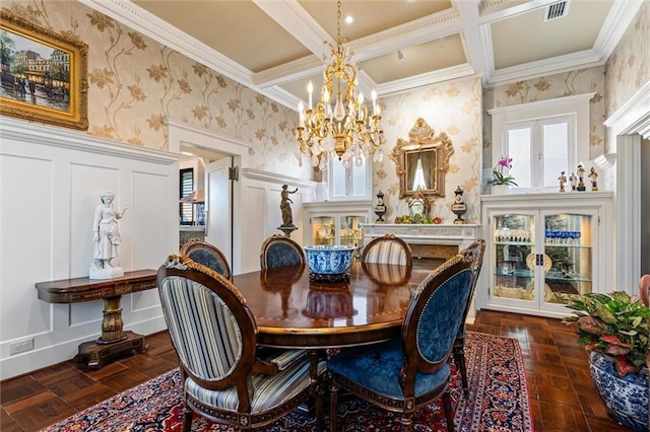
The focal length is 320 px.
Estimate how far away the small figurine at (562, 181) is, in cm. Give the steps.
Edge pixels: (562, 171), (562, 192)
Physical size: about 25.2 cm
Size in pixels = 192 - 171 = 21 px
Depth = focal length * physical size / size in pixels = 320 * 25.2 / 21 = 384.0 cm
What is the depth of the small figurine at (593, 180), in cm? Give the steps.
Edge pixels: (593, 166), (593, 191)
Physical size: about 28.8 cm
Size in pixels = 191 - 166 = 25 px
Depth = focal length * physical size / size in pixels = 320 * 28.8 / 25 = 368.6 cm
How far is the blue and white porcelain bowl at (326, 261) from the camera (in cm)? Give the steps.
Edge pixels: (303, 248), (356, 248)
Physical size: about 36.1 cm
Size in pixels = 356 - 303 = 53 px
Depth = focal length * physical size / size in pixels = 320 * 36.1 / 53 = 218.0 cm
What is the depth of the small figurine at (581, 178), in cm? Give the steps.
Edge pixels: (581, 163), (581, 191)
Physical size: about 32.3 cm
Size in pixels = 191 - 163 = 28 px
Depth = focal length * physical size / size in pixels = 320 * 32.3 / 28 = 369.1 cm
